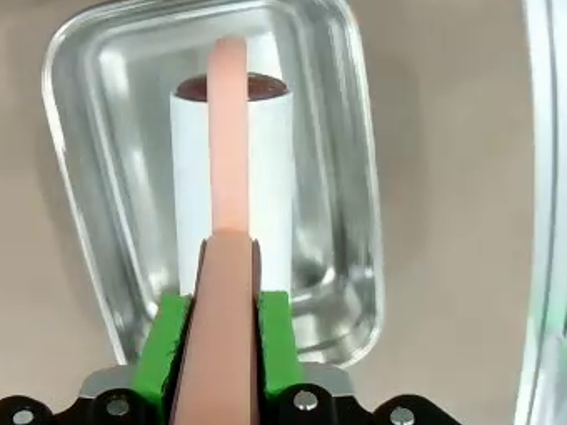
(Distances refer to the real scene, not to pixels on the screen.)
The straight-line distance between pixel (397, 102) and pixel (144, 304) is 169 mm.
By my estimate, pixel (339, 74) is 261 mm from the camera.
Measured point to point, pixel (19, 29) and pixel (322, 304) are 209 mm apart.
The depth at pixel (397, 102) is 307 mm.
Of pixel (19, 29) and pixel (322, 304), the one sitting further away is pixel (322, 304).
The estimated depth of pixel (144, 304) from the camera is 310 mm.
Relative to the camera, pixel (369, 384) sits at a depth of 370 mm.
